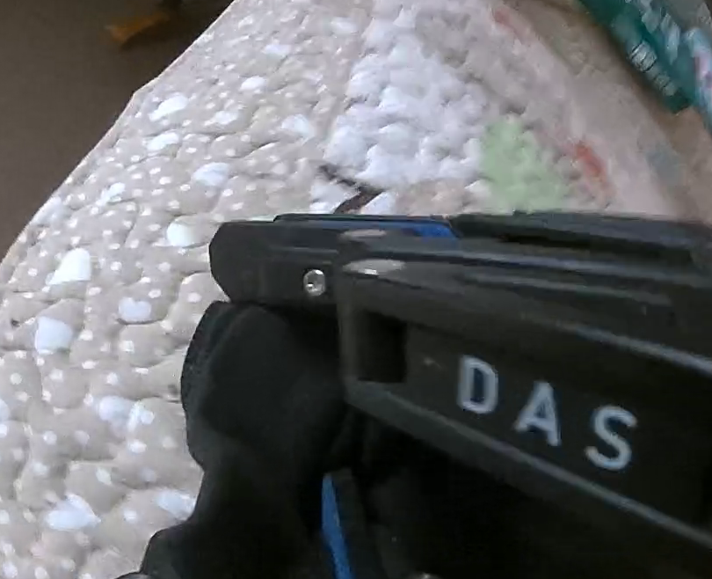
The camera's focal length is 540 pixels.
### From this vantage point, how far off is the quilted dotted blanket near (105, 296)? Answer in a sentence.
The quilted dotted blanket near (105, 296) appears at a camera distance of 14.8 centimeters.

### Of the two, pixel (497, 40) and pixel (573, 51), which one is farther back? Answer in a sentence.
Between pixel (573, 51) and pixel (497, 40), the one that lies farther from the camera is pixel (573, 51).

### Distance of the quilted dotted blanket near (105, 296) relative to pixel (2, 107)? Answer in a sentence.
Pixel (2, 107) and the quilted dotted blanket near (105, 296) are 44.2 centimeters apart.

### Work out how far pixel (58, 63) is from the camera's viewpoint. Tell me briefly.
Judging by eye, pixel (58, 63) is 49.5 centimeters from the camera.

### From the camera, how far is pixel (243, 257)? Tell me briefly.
Along the camera's viewing axis, pixel (243, 257) is 11.9 centimeters out.

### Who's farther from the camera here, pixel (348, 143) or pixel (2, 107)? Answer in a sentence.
Of the two, pixel (348, 143) and pixel (2, 107), the farther is pixel (2, 107).

